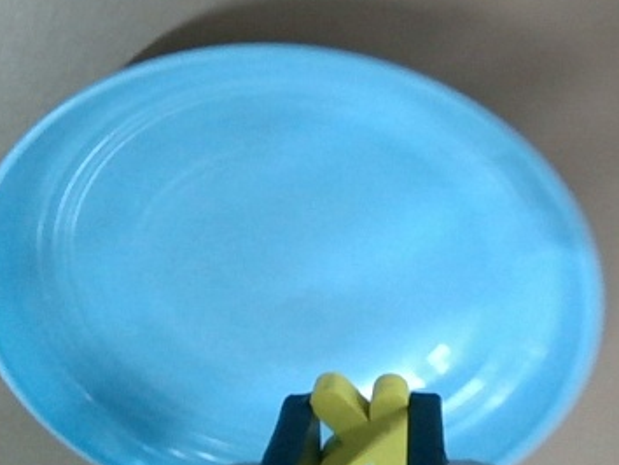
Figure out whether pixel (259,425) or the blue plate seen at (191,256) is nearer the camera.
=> the blue plate seen at (191,256)
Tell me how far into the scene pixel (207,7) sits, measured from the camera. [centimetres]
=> 19.2 cm
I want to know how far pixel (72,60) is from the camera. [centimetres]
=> 20.6 cm
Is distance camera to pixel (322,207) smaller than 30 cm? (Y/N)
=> Y
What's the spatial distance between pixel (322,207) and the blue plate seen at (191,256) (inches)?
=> 1.9 in
